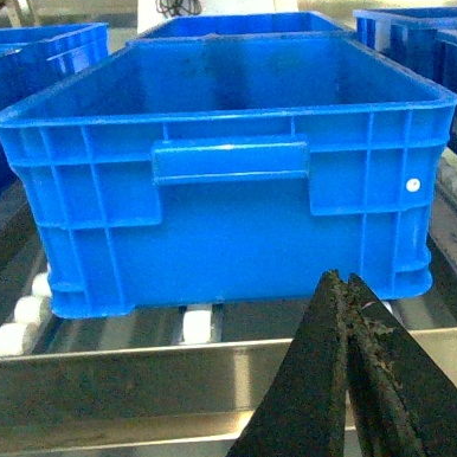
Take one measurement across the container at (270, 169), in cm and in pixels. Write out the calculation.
True span ≈ 28.9 cm
Opposite edges: (25, 184), (437, 159)
Apparent span = √((437 − 25)² + (184 − 159)²) = 413 px
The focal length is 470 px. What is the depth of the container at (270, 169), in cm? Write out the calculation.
Depth = focal length × true span / apparent span = 470 × 28.9 / 413 = 32.9 cm
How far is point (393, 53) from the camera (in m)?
0.870
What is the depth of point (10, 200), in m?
0.549
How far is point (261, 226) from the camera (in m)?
0.350
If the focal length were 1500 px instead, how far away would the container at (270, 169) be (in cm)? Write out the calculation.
Depth = focal length × true span / apparent span = 1500 × 28.9 / 413 = 105.0 cm
